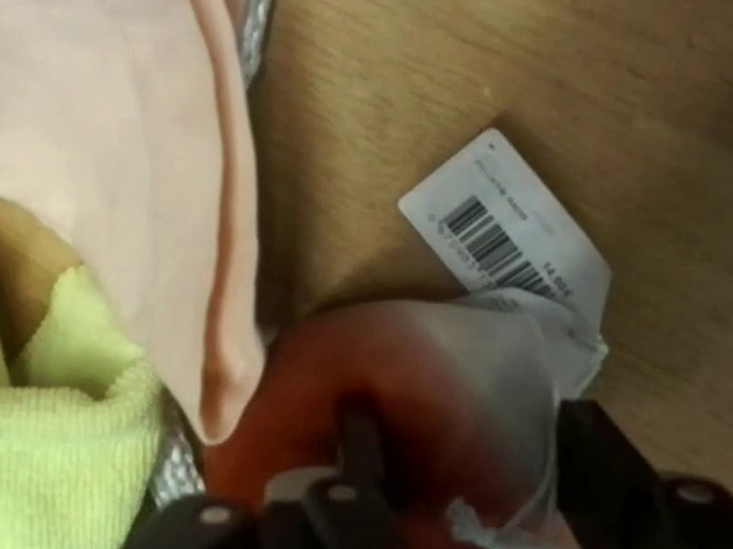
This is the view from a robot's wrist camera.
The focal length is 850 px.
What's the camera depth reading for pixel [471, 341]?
~170 mm.
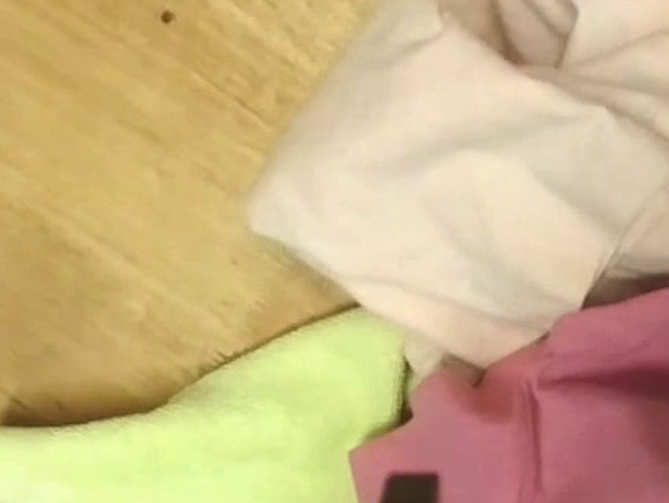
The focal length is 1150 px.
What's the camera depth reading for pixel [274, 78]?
~415 mm.
